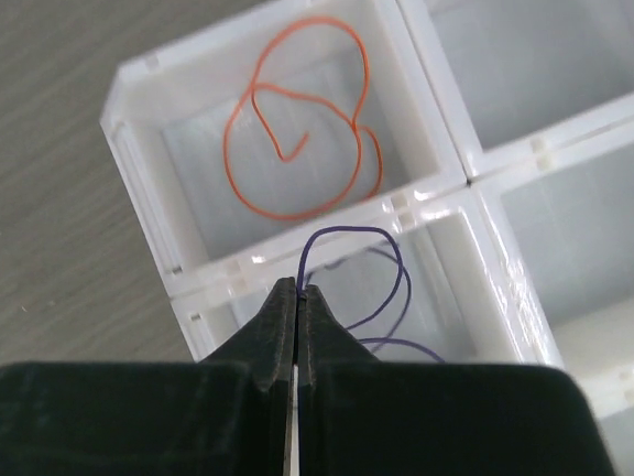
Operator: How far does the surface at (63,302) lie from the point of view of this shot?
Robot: That's 298 mm.
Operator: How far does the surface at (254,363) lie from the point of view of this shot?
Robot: That's 80 mm.
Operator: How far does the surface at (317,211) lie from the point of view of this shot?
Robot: That's 289 mm.
